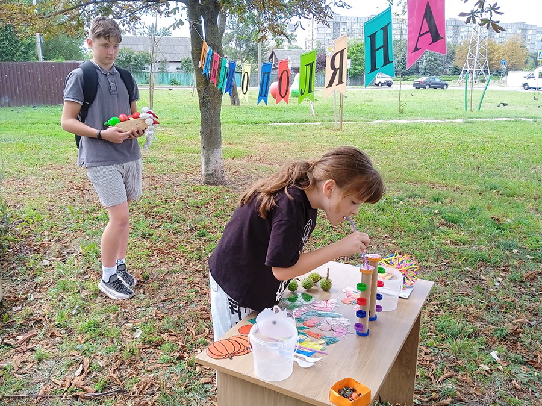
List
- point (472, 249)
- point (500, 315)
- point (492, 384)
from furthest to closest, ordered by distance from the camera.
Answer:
point (472, 249), point (500, 315), point (492, 384)

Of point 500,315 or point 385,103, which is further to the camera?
point 385,103

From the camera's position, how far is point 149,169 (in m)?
6.73

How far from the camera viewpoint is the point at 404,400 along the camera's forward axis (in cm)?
217

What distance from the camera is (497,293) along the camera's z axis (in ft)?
10.6

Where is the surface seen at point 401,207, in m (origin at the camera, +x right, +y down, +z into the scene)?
(1.45, 0.05, 4.95)

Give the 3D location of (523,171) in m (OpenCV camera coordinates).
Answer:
(3.74, -0.47, 6.58)

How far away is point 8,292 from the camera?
3.18m

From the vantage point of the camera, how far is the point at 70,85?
2684 millimetres

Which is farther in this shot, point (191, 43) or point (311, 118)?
point (311, 118)

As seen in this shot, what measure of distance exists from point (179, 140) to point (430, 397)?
7984 millimetres

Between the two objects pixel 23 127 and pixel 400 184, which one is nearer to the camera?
pixel 400 184

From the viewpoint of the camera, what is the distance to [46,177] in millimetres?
6188

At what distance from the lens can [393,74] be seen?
3354mm

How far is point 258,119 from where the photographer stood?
1288cm

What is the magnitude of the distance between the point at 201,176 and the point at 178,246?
243 cm

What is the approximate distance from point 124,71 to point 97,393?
1.96 m

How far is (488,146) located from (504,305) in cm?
628

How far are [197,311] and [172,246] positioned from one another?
1127 millimetres

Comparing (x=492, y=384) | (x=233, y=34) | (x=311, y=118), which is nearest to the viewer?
(x=492, y=384)

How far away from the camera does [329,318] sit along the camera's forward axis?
1.71m

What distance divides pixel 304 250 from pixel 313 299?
79.5 inches

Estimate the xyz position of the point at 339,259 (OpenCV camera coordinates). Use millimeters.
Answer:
(593, 488, 3855)
